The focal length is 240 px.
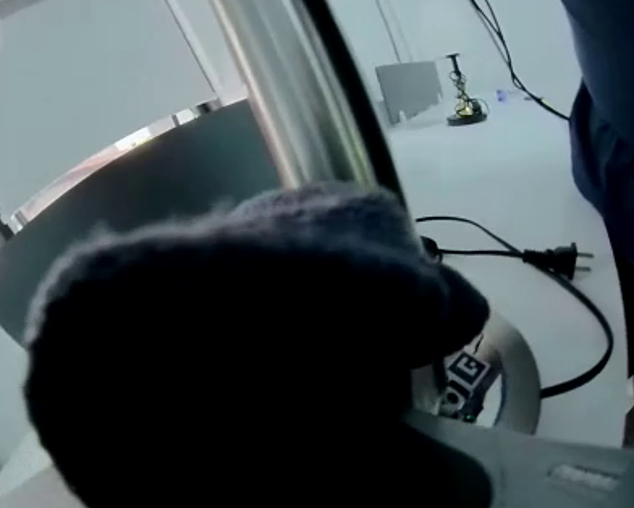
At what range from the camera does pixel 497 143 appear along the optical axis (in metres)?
0.444

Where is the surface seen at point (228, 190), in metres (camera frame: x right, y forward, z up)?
(-0.180, 0.486, 0.133)

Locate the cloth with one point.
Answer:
(248,389)

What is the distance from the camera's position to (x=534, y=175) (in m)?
0.298

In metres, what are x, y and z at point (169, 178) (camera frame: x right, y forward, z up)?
(-0.269, 0.407, 0.142)

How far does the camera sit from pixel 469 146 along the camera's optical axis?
1.582ft

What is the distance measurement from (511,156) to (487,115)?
42.3 centimetres

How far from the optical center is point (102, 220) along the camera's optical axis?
1.089ft

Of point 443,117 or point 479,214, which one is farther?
point 443,117

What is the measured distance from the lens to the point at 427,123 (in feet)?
2.623

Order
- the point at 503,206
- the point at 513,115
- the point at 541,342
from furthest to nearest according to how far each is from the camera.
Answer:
the point at 513,115 > the point at 503,206 > the point at 541,342

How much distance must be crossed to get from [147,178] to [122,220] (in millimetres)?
86

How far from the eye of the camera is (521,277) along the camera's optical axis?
0.576 ft

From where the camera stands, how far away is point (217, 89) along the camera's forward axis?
0.697m

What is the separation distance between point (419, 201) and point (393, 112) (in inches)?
30.29

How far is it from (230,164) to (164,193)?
0.146 meters

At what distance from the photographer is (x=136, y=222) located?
373mm

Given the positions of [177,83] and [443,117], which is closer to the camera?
[177,83]
